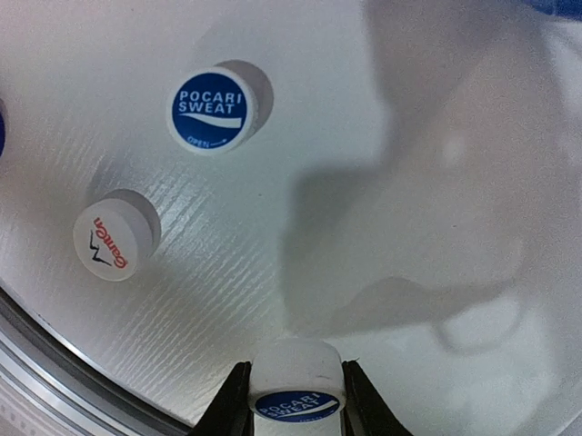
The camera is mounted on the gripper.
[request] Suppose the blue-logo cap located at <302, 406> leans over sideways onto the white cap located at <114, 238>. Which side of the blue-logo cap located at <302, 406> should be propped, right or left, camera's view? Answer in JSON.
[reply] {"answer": "left"}
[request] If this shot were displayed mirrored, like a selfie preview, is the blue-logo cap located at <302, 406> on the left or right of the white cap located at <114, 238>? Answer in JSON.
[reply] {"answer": "left"}
